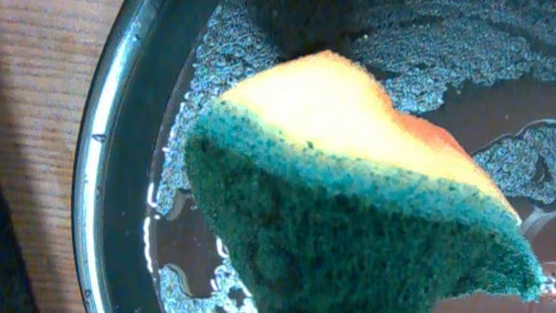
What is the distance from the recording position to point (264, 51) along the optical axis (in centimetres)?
12.8

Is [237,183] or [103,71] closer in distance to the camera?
[237,183]

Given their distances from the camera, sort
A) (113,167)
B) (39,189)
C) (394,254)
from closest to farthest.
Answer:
(394,254) → (113,167) → (39,189)

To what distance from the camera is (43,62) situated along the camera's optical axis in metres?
0.140

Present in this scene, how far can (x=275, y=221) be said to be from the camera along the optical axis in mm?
63

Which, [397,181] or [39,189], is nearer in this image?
[397,181]

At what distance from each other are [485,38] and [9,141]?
16.2 centimetres

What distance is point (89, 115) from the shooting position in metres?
0.122

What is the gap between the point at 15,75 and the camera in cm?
14.2

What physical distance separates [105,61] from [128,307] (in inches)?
3.68

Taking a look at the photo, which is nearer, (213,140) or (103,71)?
(213,140)

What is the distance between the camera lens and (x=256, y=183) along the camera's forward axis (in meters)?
0.064

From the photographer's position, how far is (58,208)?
163 millimetres

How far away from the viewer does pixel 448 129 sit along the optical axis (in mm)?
133

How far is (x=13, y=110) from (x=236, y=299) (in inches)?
4.07

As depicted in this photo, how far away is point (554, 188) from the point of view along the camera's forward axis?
13.6 centimetres

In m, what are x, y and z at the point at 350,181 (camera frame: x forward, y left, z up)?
(0.060, -0.011, -0.004)

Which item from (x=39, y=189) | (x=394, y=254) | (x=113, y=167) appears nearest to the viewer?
(x=394, y=254)

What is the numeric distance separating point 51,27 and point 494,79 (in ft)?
0.457

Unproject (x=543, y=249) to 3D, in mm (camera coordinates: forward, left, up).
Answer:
(146, -102, -36)

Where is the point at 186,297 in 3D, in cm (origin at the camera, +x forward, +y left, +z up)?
(17.0, 3.6, -5.6)

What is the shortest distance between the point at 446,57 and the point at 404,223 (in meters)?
0.083

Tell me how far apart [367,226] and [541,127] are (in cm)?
10.5
